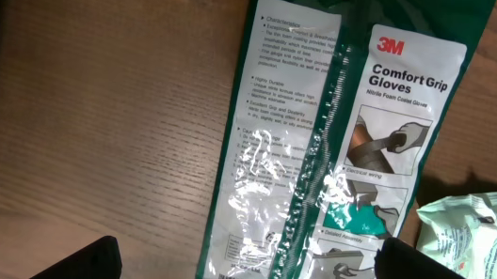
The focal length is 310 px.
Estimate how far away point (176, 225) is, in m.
0.23
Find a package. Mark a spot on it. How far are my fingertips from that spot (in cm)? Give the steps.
Where the fingertips would meet: pixel (243, 254), depth ≈ 9.5 cm
Package: pixel (360, 42), depth ≈ 17.7 cm
Forward = object depth - fingertip depth = 17.7 - 9.5 = 8.2 cm
Right of the fingertips ≈ 6.7 cm
Down from the fingertips ≈ -9.4 cm
Total distance = √(forward² + right² + down²) = √(8.2² + 6.7² + (-9.4)²) = 14.2 cm
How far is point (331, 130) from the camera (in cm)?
18.9
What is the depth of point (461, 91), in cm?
19.6
